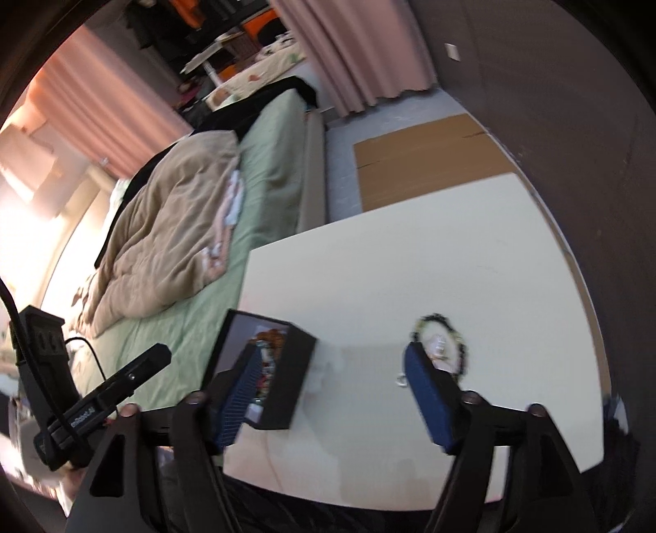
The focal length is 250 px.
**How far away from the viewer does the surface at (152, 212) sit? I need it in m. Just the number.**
0.630

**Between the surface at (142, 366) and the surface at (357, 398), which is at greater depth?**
surface at (357, 398)

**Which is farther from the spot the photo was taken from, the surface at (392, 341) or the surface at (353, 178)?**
surface at (353, 178)

